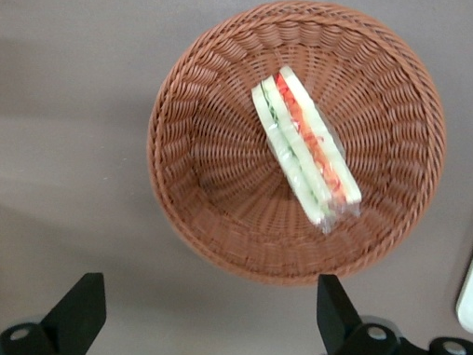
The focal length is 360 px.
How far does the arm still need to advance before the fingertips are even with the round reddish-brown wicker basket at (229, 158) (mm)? 248
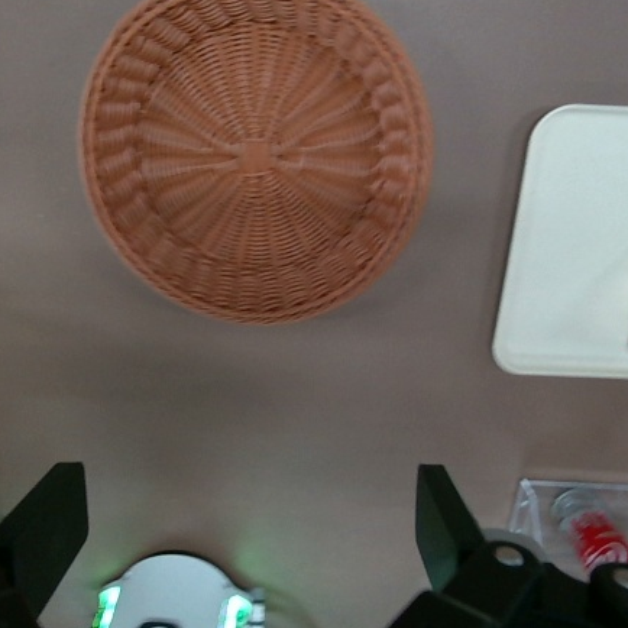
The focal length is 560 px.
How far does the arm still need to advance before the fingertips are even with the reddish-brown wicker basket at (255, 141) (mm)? 363
